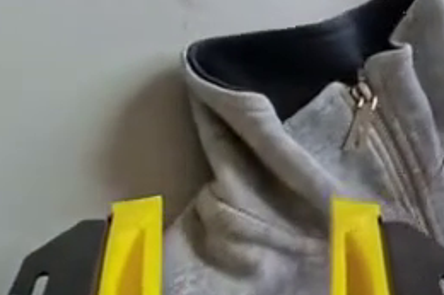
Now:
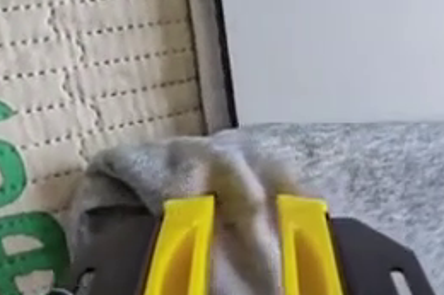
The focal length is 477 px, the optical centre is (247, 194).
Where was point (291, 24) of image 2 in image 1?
out of view
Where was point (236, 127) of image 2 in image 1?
out of view
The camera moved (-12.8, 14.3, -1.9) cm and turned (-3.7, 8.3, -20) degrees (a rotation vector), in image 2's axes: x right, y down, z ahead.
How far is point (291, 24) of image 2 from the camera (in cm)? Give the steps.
In image 1: out of view, so can't triangulate
Depth ≈ 18.9 cm
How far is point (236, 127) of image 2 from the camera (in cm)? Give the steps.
In image 1: out of view, so can't triangulate
Depth ≈ 18.2 cm
